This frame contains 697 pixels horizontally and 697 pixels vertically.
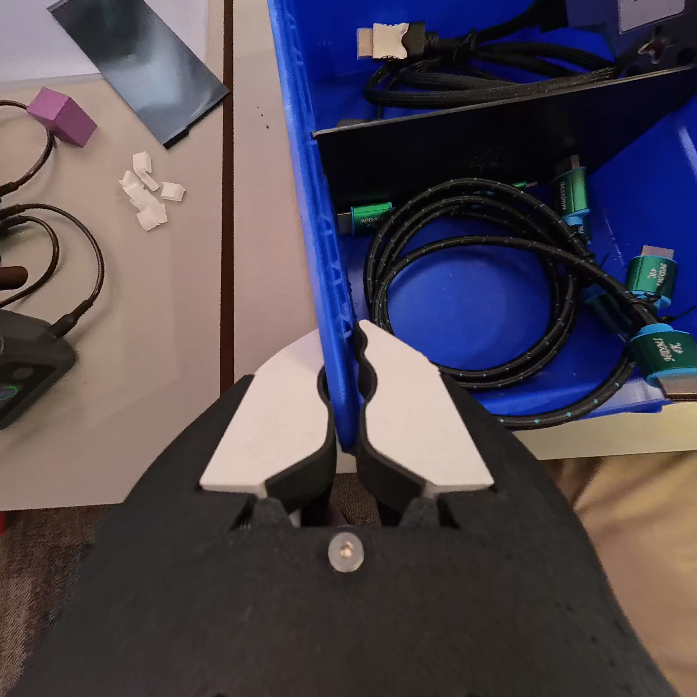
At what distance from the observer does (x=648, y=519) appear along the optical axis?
0.611ft

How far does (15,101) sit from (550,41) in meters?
0.430

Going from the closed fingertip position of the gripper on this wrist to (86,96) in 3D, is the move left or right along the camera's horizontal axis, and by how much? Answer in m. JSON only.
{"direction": "left", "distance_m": 0.229}

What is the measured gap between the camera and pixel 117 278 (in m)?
0.224

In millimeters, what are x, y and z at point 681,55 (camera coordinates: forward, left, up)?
(137, -156, 138)

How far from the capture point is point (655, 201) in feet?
0.554

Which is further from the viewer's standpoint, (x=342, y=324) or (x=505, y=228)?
(x=505, y=228)

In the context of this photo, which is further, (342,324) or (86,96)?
(86,96)

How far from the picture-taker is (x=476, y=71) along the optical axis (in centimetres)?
21.6

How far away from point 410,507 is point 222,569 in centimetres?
3.5

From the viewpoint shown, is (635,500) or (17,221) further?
(17,221)

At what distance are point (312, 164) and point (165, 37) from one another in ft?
0.932

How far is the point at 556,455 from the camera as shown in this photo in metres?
0.179

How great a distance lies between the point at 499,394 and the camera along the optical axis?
0.549 ft

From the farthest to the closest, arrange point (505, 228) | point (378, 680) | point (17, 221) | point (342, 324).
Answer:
point (17, 221) > point (505, 228) > point (342, 324) > point (378, 680)

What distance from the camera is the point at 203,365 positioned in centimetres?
20.9

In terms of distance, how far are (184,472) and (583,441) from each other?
21.6 cm

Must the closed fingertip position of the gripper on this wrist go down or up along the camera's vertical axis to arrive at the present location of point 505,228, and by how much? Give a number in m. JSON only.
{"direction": "up", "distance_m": 0.069}

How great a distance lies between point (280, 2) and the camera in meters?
0.136

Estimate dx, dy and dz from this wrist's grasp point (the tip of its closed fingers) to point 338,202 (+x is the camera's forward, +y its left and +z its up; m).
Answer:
(0.044, 0.007, 0.083)

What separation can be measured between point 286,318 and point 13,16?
1.325 ft

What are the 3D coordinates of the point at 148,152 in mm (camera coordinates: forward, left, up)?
(244, 167, 164)

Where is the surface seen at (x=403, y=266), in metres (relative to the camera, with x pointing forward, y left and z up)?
(0.178, -0.034, 0.050)

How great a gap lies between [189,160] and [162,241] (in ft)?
0.241

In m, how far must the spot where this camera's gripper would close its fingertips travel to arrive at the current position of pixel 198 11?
0.351

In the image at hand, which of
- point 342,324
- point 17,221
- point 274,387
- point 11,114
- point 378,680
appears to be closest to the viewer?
point 378,680

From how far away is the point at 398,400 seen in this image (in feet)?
0.276
